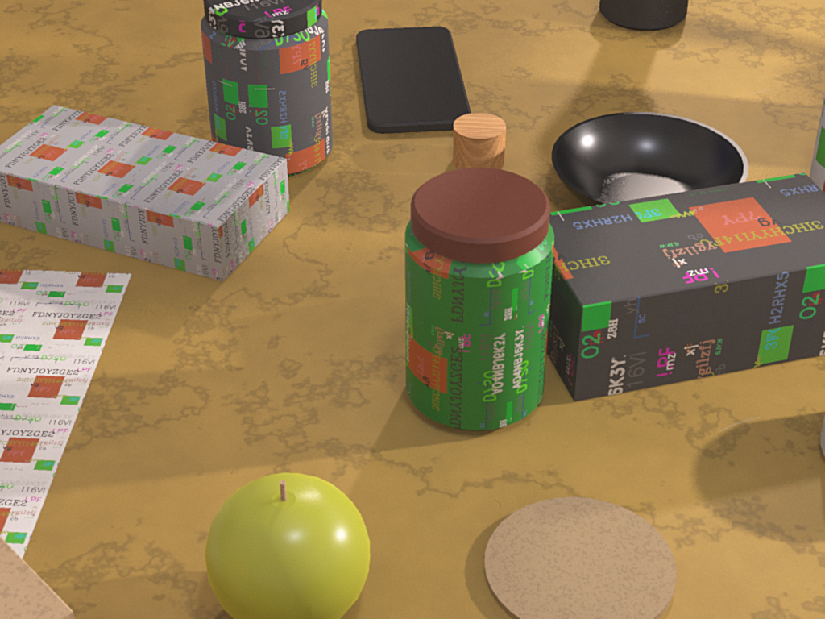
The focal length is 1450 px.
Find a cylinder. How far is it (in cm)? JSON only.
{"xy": [478, 141], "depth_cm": 97.3}
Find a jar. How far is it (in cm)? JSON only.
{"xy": [269, 78], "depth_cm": 93.3}
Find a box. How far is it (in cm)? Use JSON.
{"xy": [141, 191], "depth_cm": 89.5}
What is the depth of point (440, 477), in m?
0.748
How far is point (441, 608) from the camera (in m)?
0.677
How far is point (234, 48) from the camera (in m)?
0.924
